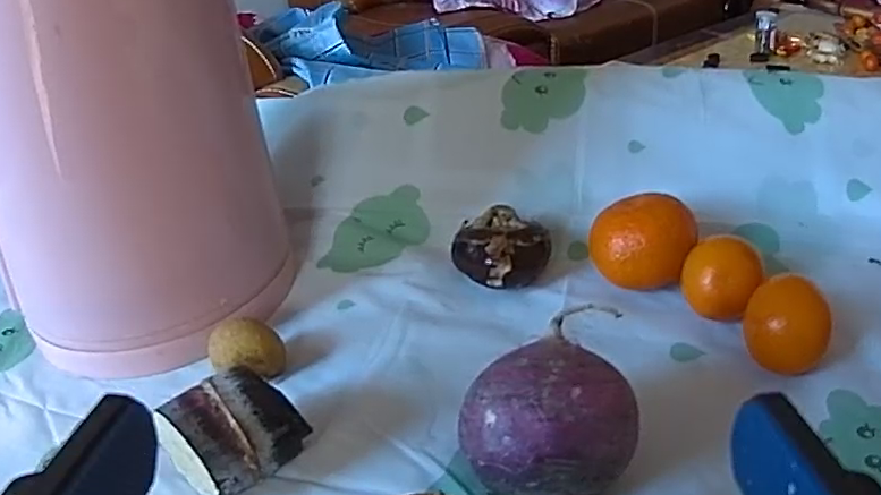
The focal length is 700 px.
**Wider than 2 cm? I mean the dark brown chestnut-like fruit seen at [502, 247]. Return a boolean.**
true

**What's the depth to the dark brown chestnut-like fruit seen at [502, 247]? [cm] Roughly is fine.**
Roughly 29 cm from the viewpoint.

